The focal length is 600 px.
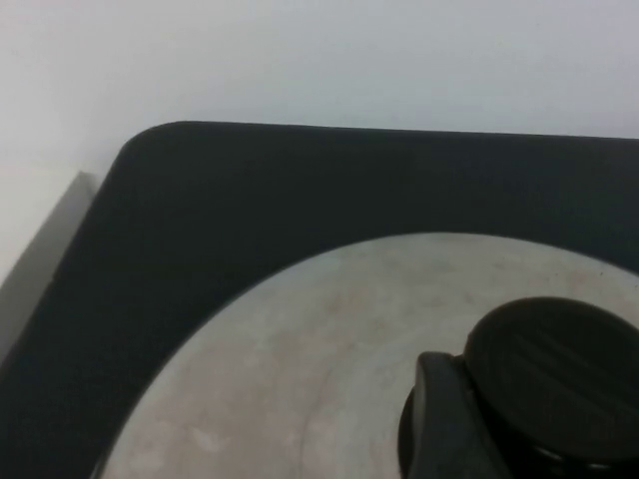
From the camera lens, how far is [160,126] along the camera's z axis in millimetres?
360

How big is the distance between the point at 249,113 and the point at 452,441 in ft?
0.965

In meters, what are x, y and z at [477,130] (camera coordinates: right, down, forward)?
(0.092, -0.067, 0.345)

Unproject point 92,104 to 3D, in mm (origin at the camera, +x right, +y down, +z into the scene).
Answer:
(-130, -84, 353)

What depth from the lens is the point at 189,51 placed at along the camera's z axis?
32.7 centimetres

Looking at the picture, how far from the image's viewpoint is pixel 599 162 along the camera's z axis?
325mm

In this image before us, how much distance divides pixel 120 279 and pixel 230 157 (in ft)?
0.348

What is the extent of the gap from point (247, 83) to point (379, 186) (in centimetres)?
9.7

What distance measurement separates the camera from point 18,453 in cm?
19.4

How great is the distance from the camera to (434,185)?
310 millimetres

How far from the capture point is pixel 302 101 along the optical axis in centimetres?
34.0

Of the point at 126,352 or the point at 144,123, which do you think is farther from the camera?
the point at 144,123

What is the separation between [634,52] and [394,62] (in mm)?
118

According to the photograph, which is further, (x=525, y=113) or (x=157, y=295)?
(x=525, y=113)

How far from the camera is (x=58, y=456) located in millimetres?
193

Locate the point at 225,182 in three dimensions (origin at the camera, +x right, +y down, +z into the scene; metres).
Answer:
(-0.047, -0.034, 0.315)

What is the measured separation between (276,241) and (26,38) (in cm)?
18.5

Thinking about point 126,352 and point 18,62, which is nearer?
point 126,352

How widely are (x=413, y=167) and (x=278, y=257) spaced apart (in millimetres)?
102

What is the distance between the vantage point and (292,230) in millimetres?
282

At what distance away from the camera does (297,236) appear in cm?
27.9
